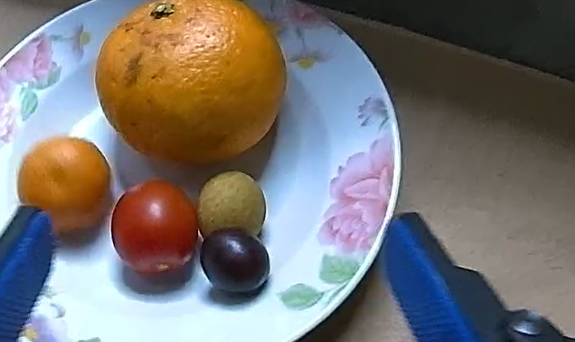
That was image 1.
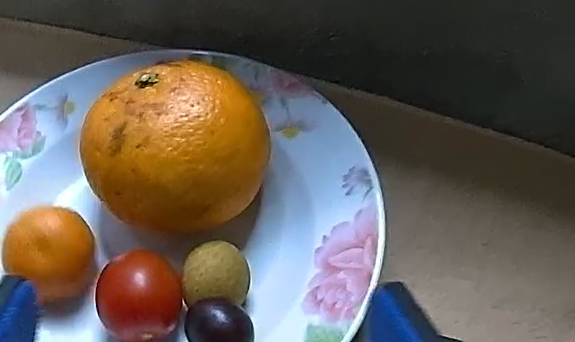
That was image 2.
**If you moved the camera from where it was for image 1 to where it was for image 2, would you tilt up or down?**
up

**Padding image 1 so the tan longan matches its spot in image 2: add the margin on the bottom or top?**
top

